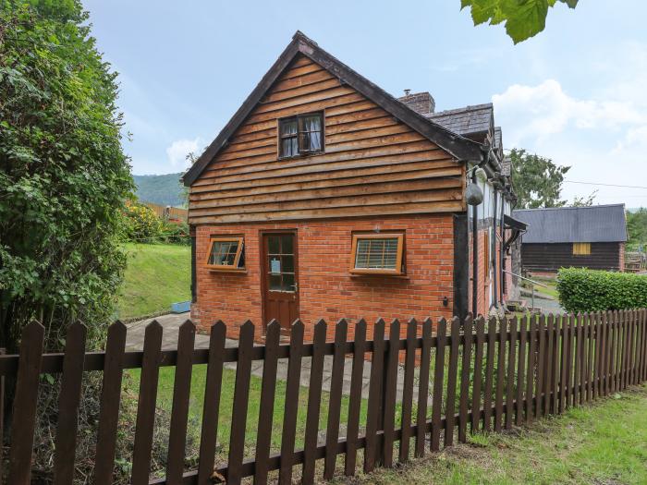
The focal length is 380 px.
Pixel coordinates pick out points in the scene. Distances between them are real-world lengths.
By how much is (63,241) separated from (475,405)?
3732 mm

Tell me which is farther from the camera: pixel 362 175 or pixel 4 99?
pixel 362 175

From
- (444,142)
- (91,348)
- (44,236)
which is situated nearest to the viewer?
(44,236)

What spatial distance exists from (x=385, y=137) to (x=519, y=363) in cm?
446

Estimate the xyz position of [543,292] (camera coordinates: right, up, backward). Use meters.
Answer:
(11.76, -2.67, -20.55)

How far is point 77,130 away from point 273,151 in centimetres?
583

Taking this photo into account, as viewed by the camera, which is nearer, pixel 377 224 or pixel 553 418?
pixel 553 418

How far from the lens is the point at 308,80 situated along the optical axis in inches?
310

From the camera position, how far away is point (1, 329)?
2545mm

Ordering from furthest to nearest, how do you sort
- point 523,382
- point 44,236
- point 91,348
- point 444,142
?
point 444,142
point 523,382
point 91,348
point 44,236

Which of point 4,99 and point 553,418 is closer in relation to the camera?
point 4,99

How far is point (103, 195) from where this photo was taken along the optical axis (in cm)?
282

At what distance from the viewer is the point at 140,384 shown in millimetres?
2258

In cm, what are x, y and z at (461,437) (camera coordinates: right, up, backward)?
(128, -180, -354)

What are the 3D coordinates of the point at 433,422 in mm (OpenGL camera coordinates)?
(955, -1572, -3344)

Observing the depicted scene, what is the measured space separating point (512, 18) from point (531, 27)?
0.10 meters

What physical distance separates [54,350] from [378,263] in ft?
16.3

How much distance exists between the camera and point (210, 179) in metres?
9.26

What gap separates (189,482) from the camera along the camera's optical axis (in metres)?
2.36

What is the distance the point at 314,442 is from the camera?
2775mm

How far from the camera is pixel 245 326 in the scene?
99.2 inches

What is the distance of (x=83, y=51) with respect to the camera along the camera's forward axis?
404 cm

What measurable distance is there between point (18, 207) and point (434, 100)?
952 centimetres
